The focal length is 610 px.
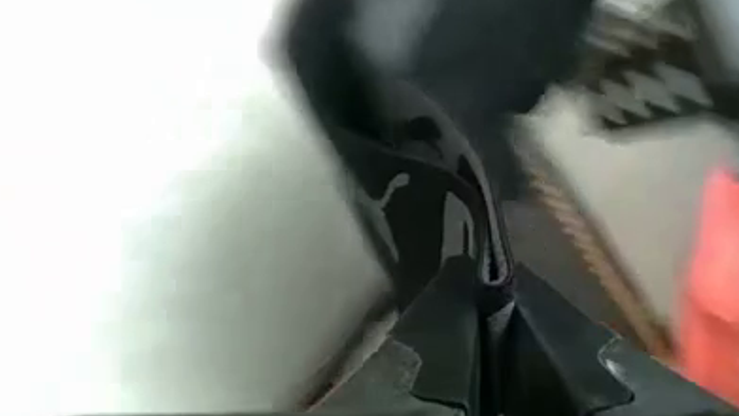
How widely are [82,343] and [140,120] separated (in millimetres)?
123

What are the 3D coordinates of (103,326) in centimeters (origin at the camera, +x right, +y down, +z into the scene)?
(-14.0, 6.2, 34.2)

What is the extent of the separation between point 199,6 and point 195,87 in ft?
0.169

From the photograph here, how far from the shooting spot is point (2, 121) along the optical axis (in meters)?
0.316

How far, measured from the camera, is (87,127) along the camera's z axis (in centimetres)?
33.9

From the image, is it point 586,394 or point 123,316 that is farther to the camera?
point 123,316

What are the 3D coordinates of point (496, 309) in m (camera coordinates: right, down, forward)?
(0.019, 0.015, 0.088)

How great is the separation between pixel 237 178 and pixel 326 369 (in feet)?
0.469

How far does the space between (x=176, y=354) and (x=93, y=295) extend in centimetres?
5.7

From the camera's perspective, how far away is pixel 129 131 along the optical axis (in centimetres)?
35.3

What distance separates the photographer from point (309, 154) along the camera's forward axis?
16.65 inches

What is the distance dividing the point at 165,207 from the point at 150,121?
4.9cm

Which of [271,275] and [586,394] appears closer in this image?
[586,394]

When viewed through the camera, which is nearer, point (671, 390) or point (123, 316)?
point (671, 390)

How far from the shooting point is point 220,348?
1.248 feet

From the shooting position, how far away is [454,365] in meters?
0.067

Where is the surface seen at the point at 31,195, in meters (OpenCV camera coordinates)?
(-0.169, -0.007, 0.323)

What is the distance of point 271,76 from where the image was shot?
0.409m

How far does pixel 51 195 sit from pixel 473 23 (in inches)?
9.52

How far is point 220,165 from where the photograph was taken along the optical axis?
0.385 metres

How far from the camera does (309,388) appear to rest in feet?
1.367
